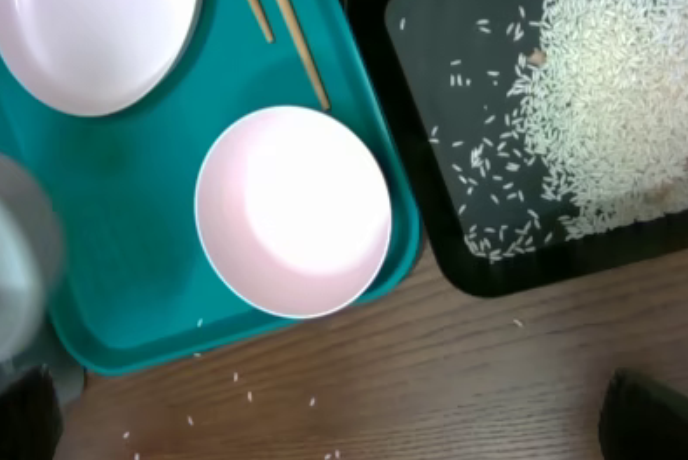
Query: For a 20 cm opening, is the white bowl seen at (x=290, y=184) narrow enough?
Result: yes
